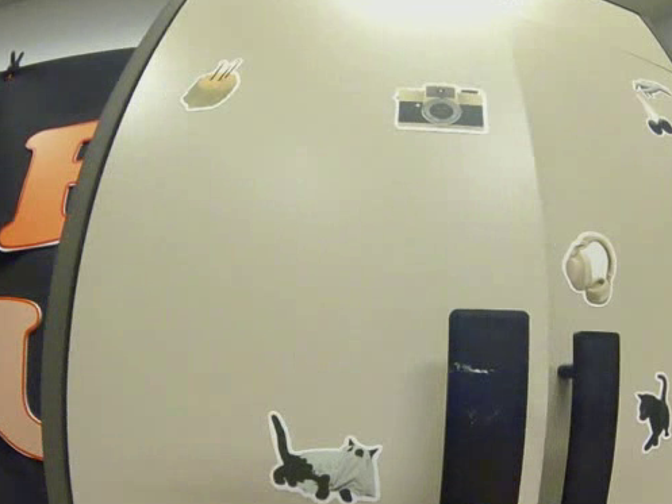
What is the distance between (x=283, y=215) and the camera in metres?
0.254

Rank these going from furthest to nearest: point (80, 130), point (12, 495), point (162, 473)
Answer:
1. point (80, 130)
2. point (12, 495)
3. point (162, 473)

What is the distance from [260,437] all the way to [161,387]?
2.51 inches

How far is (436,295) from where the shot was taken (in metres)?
0.234

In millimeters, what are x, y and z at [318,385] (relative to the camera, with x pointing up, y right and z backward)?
(-78, -10, -214)

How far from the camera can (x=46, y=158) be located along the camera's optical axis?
0.881 metres

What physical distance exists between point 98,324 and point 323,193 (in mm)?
162

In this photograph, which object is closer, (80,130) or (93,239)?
(93,239)

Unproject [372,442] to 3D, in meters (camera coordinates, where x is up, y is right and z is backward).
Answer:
(-0.111, 0.018, -0.202)

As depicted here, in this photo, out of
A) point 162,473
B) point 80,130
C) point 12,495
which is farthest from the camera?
point 80,130

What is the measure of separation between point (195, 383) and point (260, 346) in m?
0.043

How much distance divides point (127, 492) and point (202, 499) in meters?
0.047

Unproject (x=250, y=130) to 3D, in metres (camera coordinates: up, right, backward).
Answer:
(0.095, -0.057, -0.281)

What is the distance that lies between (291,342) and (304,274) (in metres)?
0.043

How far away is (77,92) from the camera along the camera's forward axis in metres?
0.986

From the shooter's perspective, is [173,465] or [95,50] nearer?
[173,465]

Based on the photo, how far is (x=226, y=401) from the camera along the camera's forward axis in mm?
211

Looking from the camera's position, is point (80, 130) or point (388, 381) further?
point (80, 130)

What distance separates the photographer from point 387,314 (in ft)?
0.754

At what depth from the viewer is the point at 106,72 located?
1.025 m

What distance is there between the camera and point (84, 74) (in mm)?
1016

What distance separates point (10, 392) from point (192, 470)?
2.600ft

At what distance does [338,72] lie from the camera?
1.004 feet
